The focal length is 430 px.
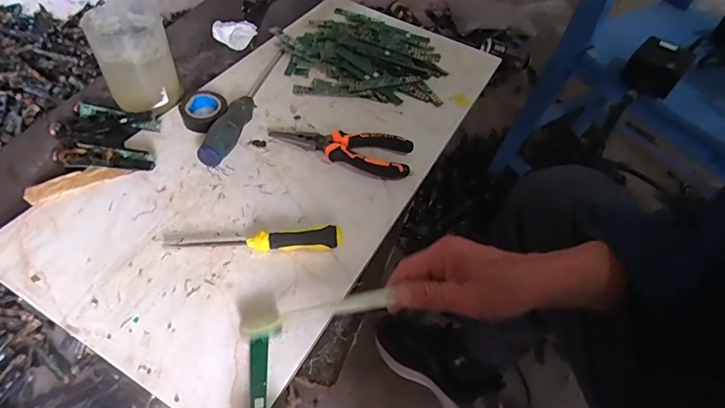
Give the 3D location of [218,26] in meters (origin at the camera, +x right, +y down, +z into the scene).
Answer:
(-0.199, -0.245, 0.595)

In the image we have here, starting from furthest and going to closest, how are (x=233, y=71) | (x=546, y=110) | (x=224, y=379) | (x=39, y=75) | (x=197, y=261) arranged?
(x=39, y=75), (x=546, y=110), (x=233, y=71), (x=197, y=261), (x=224, y=379)

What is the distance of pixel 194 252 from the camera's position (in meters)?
0.39

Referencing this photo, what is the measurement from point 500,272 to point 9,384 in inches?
30.89

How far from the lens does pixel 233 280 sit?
37.7 centimetres

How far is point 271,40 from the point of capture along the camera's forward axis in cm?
58.6

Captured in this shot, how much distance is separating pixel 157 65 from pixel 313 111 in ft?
0.58

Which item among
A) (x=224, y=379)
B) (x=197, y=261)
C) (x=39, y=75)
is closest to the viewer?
(x=224, y=379)

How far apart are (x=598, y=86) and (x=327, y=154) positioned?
0.49 meters

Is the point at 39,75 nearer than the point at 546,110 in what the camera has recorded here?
No

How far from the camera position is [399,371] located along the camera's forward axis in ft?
2.46

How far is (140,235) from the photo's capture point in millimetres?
394

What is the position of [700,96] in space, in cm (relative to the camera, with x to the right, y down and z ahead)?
(46.0, -14.7, 58.6)

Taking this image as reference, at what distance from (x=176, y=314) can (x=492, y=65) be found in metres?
0.50

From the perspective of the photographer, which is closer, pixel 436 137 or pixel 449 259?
pixel 449 259

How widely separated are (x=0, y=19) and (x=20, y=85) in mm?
233

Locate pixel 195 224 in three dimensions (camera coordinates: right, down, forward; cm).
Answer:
(-15.8, 2.0, 40.7)

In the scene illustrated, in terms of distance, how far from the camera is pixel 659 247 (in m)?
0.34

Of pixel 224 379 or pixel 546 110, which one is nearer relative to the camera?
pixel 224 379

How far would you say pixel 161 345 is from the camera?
33.5 centimetres

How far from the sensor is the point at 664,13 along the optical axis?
2.220 feet

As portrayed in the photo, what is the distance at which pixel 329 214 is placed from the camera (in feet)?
1.42

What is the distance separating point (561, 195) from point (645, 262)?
0.09 m
